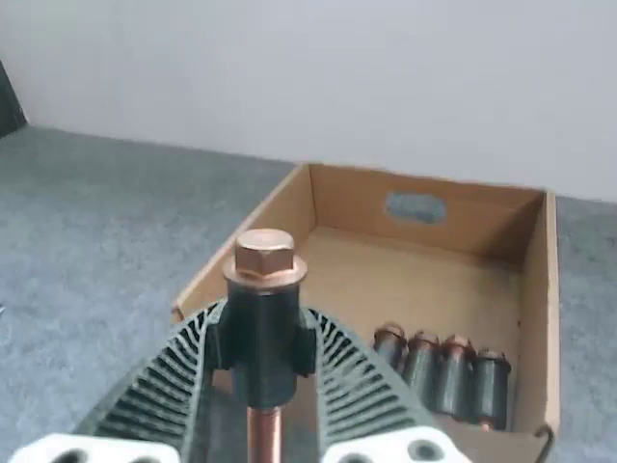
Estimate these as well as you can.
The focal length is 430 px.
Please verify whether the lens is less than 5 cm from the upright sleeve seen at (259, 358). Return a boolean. false
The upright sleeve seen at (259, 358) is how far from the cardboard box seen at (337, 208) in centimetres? approximately 27.8 cm
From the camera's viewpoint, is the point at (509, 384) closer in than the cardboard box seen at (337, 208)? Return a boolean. true
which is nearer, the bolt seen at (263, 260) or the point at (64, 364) the bolt seen at (263, 260)
